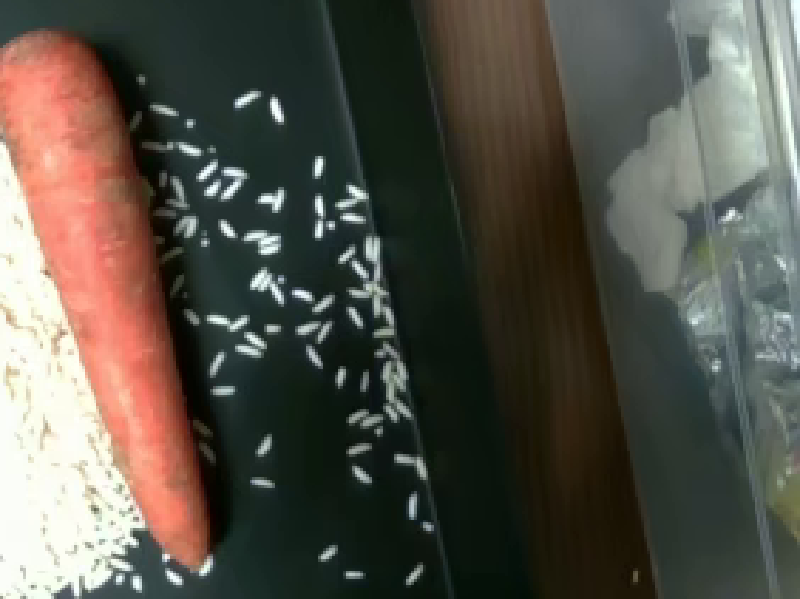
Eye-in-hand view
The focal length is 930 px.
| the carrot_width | 0.022m |
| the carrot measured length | 0.137m |
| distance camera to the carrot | 0.215m |
